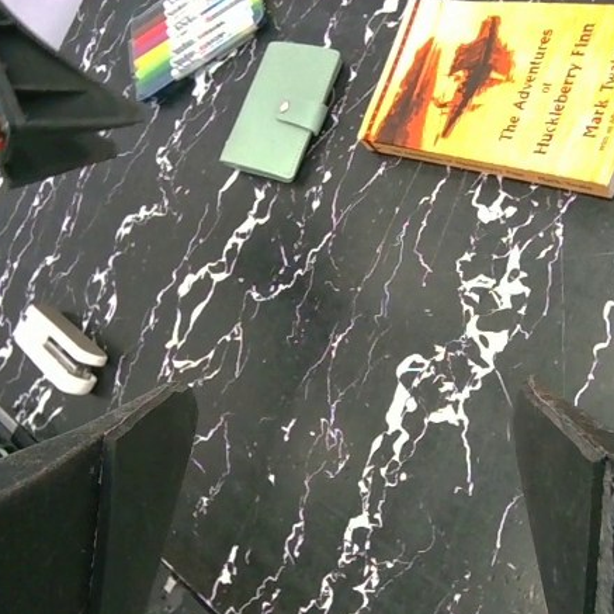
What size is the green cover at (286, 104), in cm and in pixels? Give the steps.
Real size ≈ 10.6 cm
Opposite edges: (256, 173), (311, 47)
Apparent size = √((311 − 256)² + (173 − 47)²) = 137 px
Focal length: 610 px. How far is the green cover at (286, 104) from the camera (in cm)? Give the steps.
Distance from the camera = focal length × real size ÷ apparent size = 610 × 10.6 ÷ 137 = 47.2 cm
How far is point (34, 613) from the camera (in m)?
0.078
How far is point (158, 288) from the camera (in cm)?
50.8
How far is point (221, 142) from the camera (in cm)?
51.2
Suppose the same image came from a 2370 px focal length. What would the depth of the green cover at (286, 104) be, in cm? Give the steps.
Distance from the camera = focal length × real size ÷ apparent size = 2370 × 10.6 ÷ 137 = 183.4 cm
